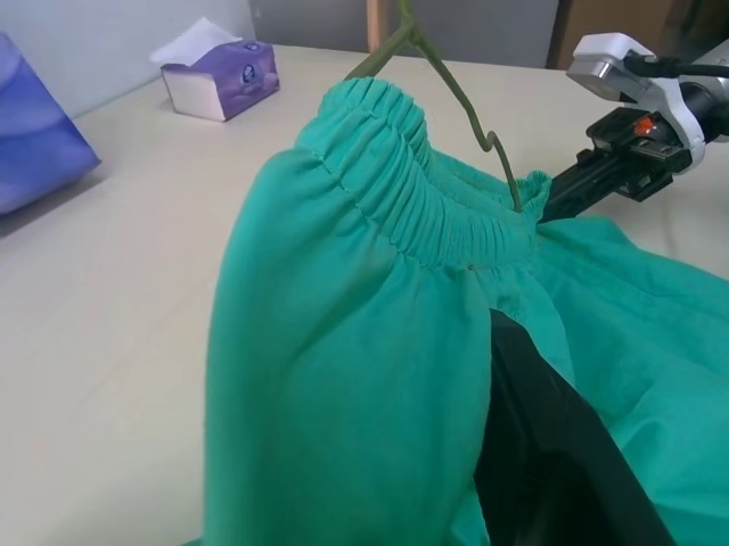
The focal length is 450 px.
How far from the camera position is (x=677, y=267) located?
0.27 meters

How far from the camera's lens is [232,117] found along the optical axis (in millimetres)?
559

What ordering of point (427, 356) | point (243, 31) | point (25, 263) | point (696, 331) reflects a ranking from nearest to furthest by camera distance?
point (427, 356) → point (696, 331) → point (25, 263) → point (243, 31)

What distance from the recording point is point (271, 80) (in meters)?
0.60

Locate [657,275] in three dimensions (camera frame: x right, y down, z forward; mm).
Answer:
(172, 1, 261)

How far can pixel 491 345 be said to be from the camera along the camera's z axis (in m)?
0.07

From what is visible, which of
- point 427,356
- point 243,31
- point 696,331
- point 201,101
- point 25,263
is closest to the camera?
point 427,356

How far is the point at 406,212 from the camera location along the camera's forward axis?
9.2cm

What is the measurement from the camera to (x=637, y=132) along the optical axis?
0.919 feet

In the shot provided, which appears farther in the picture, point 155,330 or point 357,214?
point 155,330

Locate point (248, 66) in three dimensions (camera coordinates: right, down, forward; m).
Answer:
(-0.146, -0.265, 0.567)

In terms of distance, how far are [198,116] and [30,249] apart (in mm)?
273

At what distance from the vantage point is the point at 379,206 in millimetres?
87

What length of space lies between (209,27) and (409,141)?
612 millimetres

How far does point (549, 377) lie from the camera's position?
6.7 centimetres

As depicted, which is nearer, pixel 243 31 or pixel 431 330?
pixel 431 330

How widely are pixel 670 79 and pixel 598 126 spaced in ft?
0.16

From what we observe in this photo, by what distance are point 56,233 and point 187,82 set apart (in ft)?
0.86

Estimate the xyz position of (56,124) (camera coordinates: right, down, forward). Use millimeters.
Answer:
(-286, -140, 414)

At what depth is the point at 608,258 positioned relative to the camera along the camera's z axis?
0.27m

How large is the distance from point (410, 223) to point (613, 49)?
244 mm

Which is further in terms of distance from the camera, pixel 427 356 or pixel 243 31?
pixel 243 31

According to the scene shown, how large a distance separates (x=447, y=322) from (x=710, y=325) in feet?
0.85
